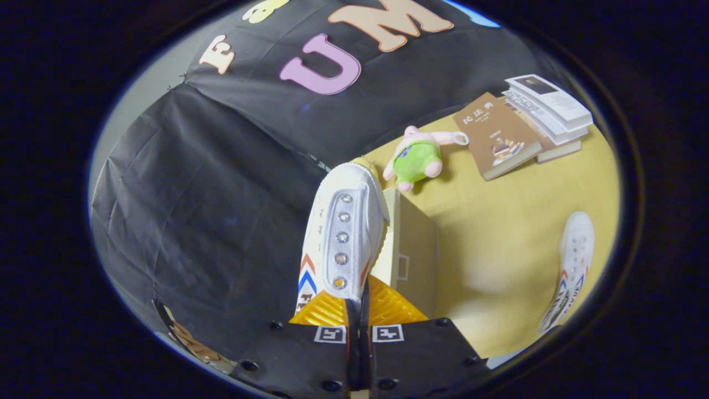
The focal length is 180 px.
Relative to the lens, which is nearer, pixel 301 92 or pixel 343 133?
pixel 301 92

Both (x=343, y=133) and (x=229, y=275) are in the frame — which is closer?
(x=229, y=275)

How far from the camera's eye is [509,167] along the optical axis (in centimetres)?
28.0

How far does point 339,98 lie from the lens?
2.225 feet

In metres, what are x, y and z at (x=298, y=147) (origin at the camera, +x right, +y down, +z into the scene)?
(-0.350, -0.393, 0.966)

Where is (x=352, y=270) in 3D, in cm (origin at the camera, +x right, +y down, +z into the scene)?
(-0.5, 4.7, 11.1)

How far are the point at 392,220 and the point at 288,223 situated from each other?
689 millimetres

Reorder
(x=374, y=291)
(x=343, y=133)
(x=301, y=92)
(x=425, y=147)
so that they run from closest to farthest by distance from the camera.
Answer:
(x=374, y=291)
(x=425, y=147)
(x=301, y=92)
(x=343, y=133)

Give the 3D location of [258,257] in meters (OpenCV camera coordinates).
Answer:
(-0.428, 0.251, 0.665)

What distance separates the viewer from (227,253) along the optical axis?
578 millimetres

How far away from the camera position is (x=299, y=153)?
99.2 centimetres

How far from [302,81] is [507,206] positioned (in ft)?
3.007

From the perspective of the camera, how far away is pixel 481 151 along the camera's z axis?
339mm

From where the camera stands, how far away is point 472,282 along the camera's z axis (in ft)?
0.903

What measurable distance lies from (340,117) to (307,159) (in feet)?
1.237

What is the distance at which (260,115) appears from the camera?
0.768m

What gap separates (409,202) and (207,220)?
76.3 cm

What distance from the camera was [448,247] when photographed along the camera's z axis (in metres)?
0.351

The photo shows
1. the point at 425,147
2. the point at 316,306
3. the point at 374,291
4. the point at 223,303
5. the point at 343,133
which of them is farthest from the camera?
the point at 343,133

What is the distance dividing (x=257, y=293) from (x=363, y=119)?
101.3 centimetres

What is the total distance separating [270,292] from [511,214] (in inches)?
34.58

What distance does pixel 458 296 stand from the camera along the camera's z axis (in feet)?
0.920

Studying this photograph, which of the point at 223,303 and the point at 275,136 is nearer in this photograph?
the point at 223,303
